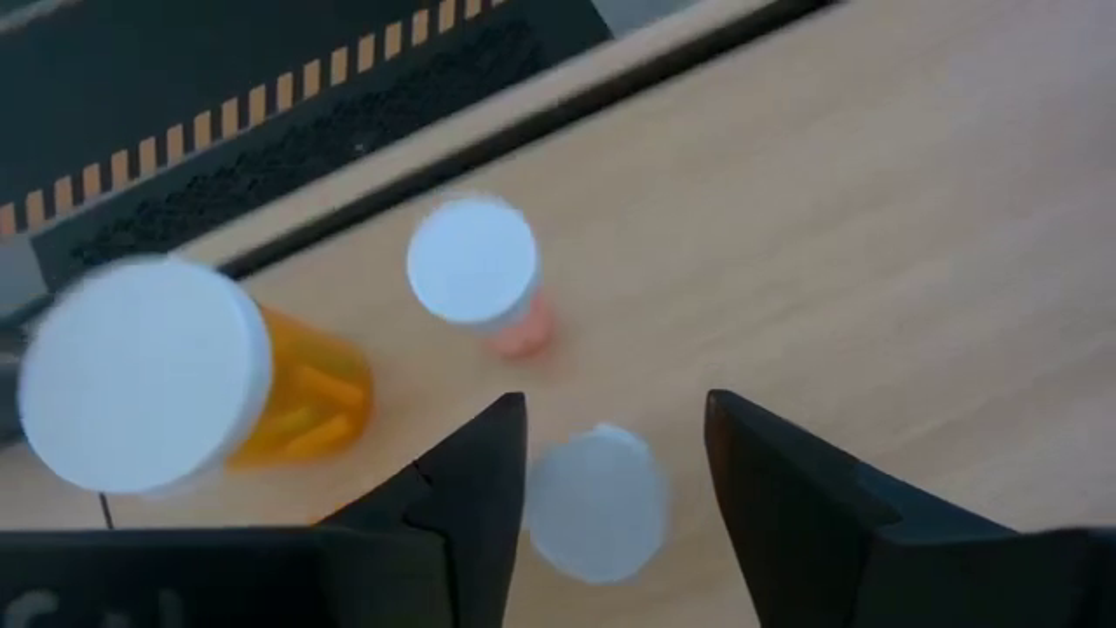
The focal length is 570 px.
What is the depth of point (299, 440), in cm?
13.9
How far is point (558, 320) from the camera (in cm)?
16.9
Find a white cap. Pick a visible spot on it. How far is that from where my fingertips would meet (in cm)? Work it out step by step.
Where the fingertips would meet: at (615, 418), depth ≈ 11.0 cm
White cap: at (145, 372), depth ≈ 10.0 cm
Ahead = object depth - fingertip depth = 10.0 - 11.0 = -1.0 cm
Right of the fingertips ≈ -8.5 cm
Down from the fingertips ≈ -1.0 cm
Total distance = √(ahead² + right² + down²) = √((-1.0)² + (-8.5)² + (-1.0)²) = 8.6 cm
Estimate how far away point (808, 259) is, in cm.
16.7
